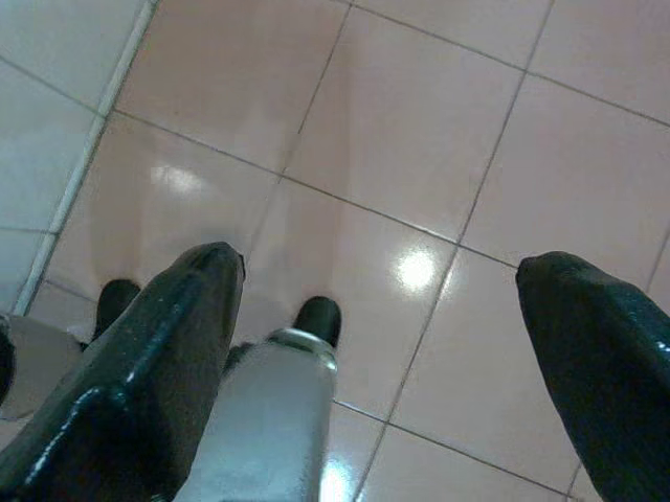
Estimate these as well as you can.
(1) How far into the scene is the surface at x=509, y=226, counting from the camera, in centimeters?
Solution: ~67.0 centimeters
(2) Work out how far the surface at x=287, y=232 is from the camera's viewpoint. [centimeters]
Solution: ~65.8 centimeters
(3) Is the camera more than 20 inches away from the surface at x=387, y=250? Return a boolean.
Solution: true
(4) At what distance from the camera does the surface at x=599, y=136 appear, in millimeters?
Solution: ~679 millimeters
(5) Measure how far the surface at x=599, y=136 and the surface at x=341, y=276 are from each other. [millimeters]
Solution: ~466 millimeters
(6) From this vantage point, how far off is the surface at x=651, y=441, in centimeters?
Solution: ~6.1 centimeters
